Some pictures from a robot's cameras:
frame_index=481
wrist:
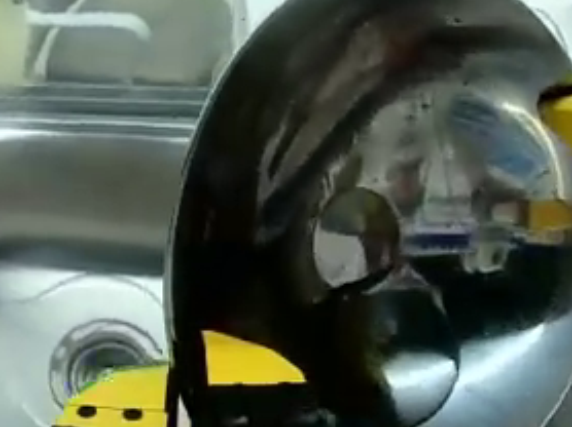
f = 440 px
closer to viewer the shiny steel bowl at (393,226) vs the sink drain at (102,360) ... The shiny steel bowl
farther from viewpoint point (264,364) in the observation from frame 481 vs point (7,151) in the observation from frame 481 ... Point (7,151) in the observation from frame 481
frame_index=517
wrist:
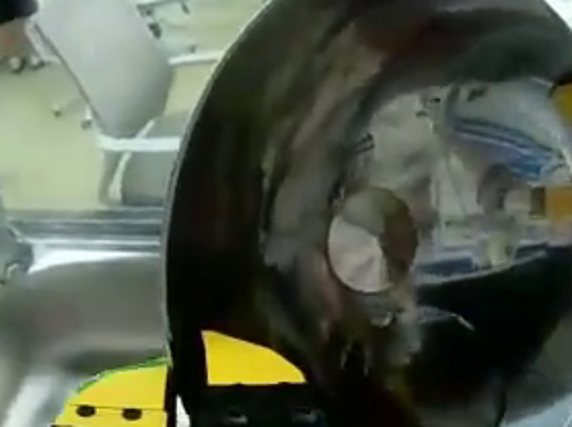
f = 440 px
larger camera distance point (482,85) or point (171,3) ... Point (171,3)
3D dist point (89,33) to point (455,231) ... 41.8 inches
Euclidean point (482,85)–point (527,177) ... 1.8 inches
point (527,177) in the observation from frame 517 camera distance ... 7.0 inches
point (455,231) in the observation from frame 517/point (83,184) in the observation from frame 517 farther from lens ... Point (83,184) in the observation from frame 517
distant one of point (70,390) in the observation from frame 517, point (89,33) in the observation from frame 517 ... Point (89,33) in the observation from frame 517
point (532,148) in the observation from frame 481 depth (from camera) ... 6.7 inches
